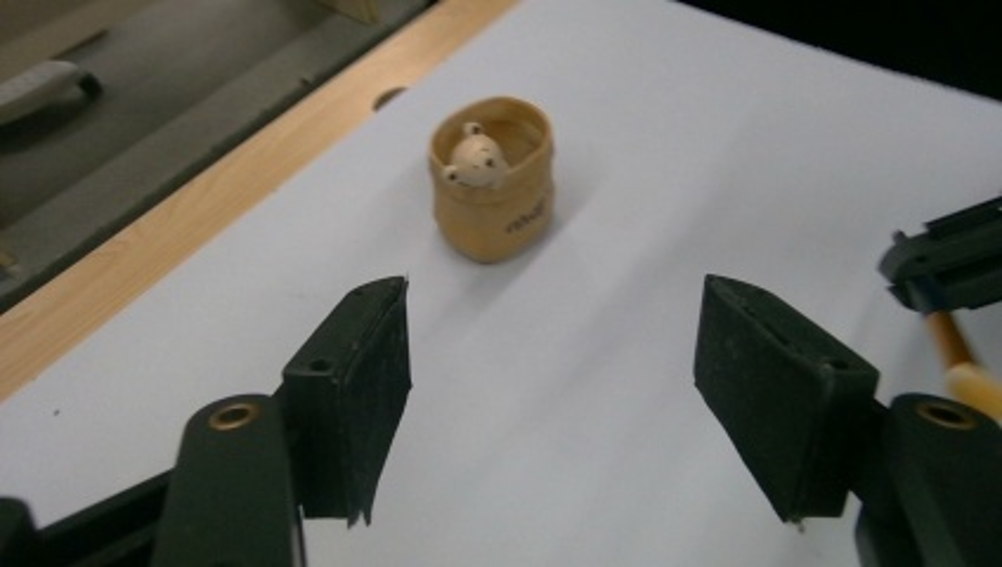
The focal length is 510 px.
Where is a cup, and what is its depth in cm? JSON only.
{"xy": [492, 180], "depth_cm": 28.8}
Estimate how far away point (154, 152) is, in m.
1.356
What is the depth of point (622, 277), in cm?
34.2
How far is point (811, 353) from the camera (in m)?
0.072
